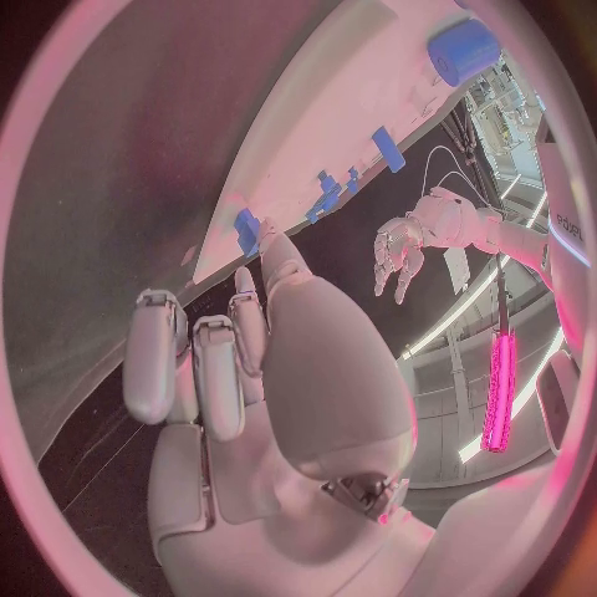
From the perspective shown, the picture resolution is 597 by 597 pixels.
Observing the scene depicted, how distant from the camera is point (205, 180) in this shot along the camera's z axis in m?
0.074

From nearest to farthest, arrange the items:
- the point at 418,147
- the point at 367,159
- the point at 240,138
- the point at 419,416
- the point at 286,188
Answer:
1. the point at 240,138
2. the point at 286,188
3. the point at 367,159
4. the point at 418,147
5. the point at 419,416

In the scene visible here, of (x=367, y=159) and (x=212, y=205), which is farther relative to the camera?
(x=367, y=159)

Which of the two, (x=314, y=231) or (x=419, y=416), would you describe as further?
(x=419, y=416)

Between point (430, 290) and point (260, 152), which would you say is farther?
point (430, 290)

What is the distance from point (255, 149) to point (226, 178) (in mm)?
25

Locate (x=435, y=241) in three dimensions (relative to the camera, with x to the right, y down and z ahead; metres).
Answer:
(0.282, -0.087, 0.255)

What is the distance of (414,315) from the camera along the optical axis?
1.063 meters

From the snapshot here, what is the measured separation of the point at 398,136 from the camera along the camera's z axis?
0.198m

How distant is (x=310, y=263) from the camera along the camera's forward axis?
1.093m

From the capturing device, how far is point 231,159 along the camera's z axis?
0.075 m

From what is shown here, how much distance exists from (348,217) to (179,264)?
1055mm

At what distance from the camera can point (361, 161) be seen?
20.6 centimetres

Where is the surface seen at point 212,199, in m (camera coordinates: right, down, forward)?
(-0.050, -0.048, 0.090)

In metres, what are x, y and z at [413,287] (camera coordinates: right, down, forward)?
(0.863, -0.052, 1.027)

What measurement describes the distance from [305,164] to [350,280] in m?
1.061

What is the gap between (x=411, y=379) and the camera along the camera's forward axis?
255.7cm

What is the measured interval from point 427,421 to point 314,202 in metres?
3.481

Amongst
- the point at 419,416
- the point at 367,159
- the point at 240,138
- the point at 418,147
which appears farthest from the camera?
the point at 419,416

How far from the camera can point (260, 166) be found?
0.248 ft

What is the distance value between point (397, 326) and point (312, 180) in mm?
1253

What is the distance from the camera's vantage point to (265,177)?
82 millimetres

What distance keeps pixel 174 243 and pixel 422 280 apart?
1.358m
